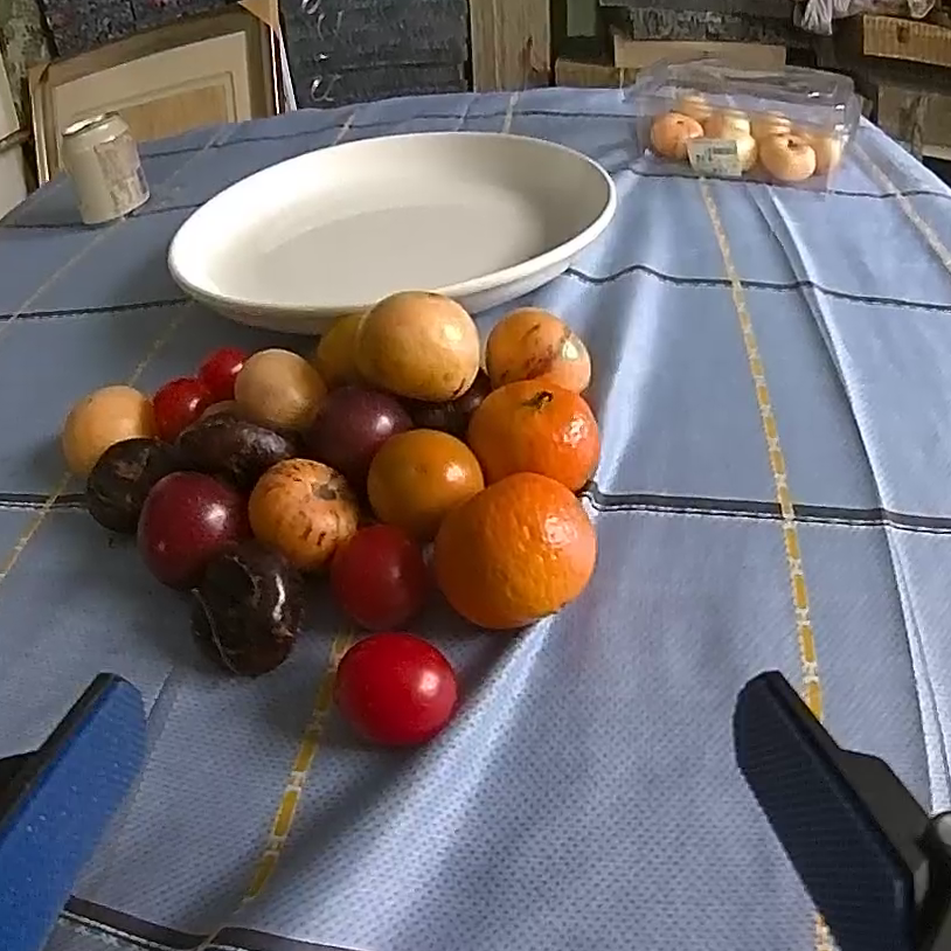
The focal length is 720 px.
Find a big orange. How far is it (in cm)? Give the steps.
Location: (516, 552)
Edges: (447, 598), (583, 508)
Size in the image = sqrt((583 - 447)^2 + (598 - 508)^2) = 163 px
Physical size ≈ 4.6 cm
Distance from the camera = focal length * physical size / size in the image = 720 * 4.6 / 163 = 20.3 cm
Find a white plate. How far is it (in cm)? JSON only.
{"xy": [478, 220], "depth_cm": 42.6}
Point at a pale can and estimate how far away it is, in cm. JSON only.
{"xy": [101, 151], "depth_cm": 49.8}
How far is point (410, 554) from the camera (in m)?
0.22
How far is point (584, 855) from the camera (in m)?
0.16
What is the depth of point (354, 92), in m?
1.37
